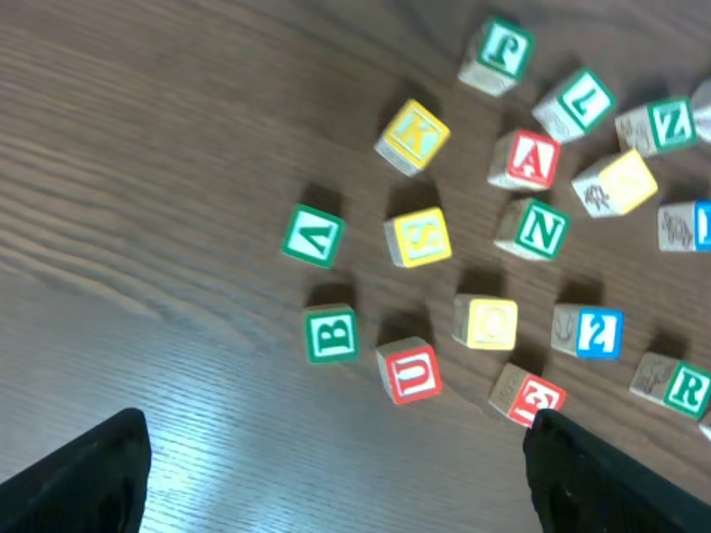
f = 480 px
Query: Viewing this image upside down (turned, not mirrored), which side of the plain yellow block located at (628, 182) is the green-edged cube located at (316, 228) on, right or left? Answer in JSON.
Result: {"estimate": "right"}
Query: To pass between the green-edged cube located at (316, 228) and the plain yellow block located at (628, 182) without going around either, which side of the plain yellow block located at (628, 182) should the fingers skim past, left or right? Answer in JSON.
Result: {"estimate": "left"}
